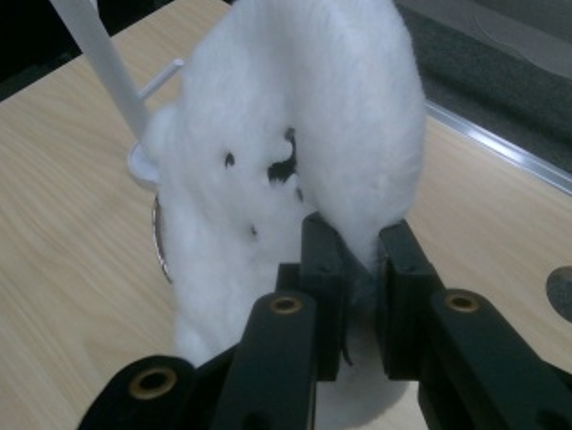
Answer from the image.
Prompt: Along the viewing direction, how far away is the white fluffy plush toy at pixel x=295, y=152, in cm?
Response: 9.7 centimeters

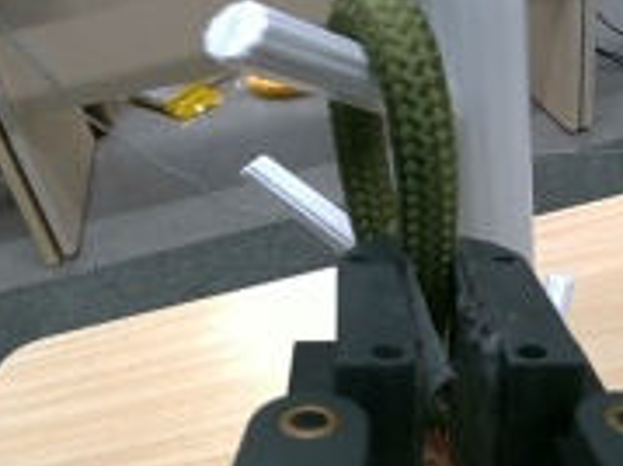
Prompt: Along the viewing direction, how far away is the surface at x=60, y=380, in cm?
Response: 37.2 centimeters

